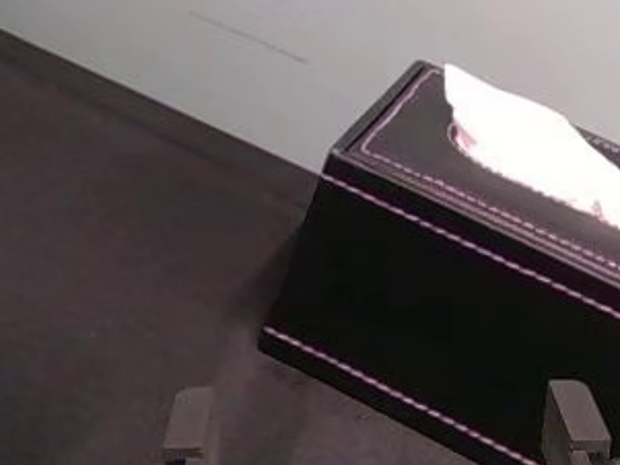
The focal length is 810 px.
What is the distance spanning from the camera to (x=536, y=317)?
0.915 feet

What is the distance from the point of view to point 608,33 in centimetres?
60.9

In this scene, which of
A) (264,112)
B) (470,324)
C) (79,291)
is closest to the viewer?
(470,324)

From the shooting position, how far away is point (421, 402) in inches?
12.37

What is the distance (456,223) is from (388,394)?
0.264 ft

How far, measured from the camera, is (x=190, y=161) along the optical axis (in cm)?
43.0

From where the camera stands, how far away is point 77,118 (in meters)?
0.43

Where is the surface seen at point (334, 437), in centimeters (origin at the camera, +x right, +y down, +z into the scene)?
(0.9, 7.5, 30.7)

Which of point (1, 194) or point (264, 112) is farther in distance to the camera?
point (264, 112)

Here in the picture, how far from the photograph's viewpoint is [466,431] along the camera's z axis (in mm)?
312

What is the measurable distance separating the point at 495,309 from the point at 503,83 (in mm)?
410

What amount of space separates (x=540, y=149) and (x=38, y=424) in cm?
20.3

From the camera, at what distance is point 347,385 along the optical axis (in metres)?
0.32

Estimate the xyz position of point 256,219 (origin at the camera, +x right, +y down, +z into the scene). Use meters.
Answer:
(-0.026, -0.007, 0.405)

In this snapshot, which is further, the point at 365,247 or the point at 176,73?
the point at 176,73

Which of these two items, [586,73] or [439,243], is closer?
[439,243]

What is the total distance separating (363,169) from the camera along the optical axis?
27.9 centimetres

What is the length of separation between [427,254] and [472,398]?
0.06m

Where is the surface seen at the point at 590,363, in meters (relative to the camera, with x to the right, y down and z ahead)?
(0.096, 0.044, 0.279)

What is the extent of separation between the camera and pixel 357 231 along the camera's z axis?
0.29 metres

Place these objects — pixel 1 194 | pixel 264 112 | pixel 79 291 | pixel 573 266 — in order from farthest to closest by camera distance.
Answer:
pixel 264 112 > pixel 1 194 > pixel 79 291 > pixel 573 266

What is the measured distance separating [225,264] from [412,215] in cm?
11.7

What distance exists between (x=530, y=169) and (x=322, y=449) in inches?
5.07
